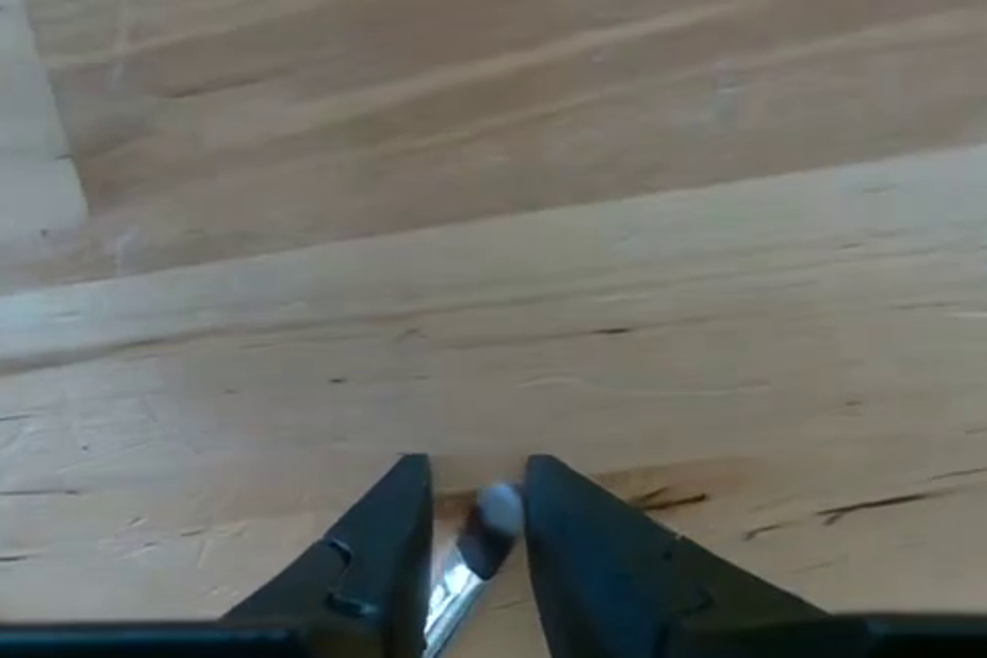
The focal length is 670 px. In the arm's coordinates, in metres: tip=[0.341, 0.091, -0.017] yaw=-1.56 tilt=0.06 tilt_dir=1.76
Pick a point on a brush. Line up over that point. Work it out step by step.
Brush: pixel (496, 518)
Spot straight below the gripper: (489, 478)
Offset right in the picture ≈ 0.001 m
Offset up in the picture ≈ -0.005 m
Picture right, in the arm's axes = (cos(yaw), sin(yaw)) = (cos(-1.56), sin(-1.56)) = (0.011, -1.000)
Picture up, in the arm's axes = (-sin(yaw), cos(yaw)) = (1.000, 0.011)
Move = offset right × picture right + offset up × picture up = 0.001 × (0.011, -1.000) + (-0.005) × (1.000, 0.011) = (-0.005, -0.001) m
New position = tip + move = (0.341, 0.091) + (-0.005, -0.001) = (0.336, 0.090) m
Distance to move = √((-0.005)² + (-0.001)²) = 0.005 m
Lined up to begin with (within 0.02 m)? 0.005 < 0.02, so yes
